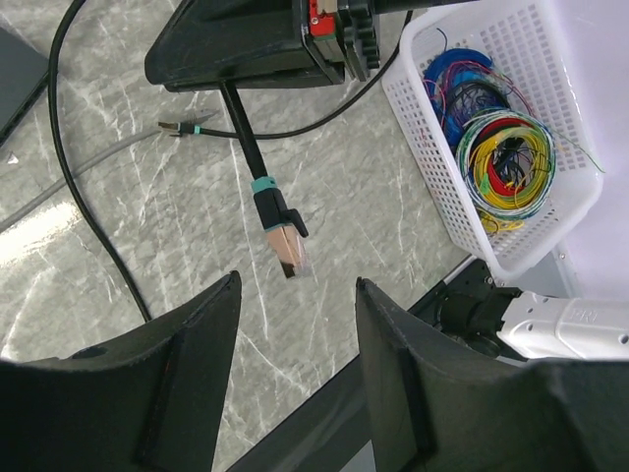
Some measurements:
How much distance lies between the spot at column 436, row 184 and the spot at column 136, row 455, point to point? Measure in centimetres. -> The direct distance between the spot at column 436, row 184 and the spot at column 136, row 455 works out to 51.5cm.
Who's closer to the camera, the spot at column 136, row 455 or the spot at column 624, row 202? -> Between the spot at column 624, row 202 and the spot at column 136, row 455, the nearer to the camera turns out to be the spot at column 136, row 455.
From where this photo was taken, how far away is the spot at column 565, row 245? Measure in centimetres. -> Looking through the camera, the spot at column 565, row 245 is about 70.8cm away.
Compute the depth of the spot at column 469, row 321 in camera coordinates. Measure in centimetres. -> As far as I can tell, the spot at column 469, row 321 is 50.9cm from the camera.
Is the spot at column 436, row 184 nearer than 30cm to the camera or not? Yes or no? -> no
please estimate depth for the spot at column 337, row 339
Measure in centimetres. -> Seen from the camera, the spot at column 337, row 339 lies at a depth of 52.1cm.
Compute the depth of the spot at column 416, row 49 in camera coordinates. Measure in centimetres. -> The estimated depth of the spot at column 416, row 49 from the camera is 51.0cm.
